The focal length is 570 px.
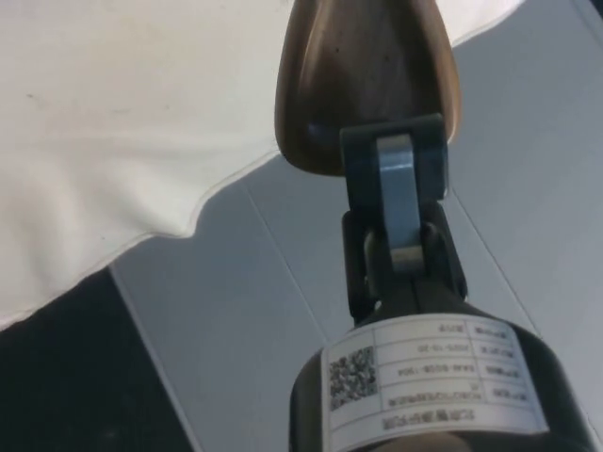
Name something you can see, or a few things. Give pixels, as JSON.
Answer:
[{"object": "cup", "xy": [363, 75]}]

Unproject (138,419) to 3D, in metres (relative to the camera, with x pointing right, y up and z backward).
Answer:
(-0.271, -0.303, -0.952)

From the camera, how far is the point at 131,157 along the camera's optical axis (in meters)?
0.453

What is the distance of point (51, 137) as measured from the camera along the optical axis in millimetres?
373

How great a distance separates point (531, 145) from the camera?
94.4cm

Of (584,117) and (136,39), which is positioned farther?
(584,117)

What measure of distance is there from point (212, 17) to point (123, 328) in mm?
710

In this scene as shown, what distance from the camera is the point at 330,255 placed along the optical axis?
968mm

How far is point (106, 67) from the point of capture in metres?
0.334

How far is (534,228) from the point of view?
94.8cm

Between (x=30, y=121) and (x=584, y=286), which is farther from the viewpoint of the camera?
(x=584, y=286)

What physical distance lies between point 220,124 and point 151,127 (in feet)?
0.225

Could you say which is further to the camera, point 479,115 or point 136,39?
point 479,115

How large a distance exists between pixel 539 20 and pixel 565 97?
135 mm

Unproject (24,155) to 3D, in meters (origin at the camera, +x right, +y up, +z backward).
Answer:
(-0.183, 0.053, -0.378)

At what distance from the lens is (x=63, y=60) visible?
311 mm

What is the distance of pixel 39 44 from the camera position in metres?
0.291

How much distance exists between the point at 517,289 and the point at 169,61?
75.7 cm
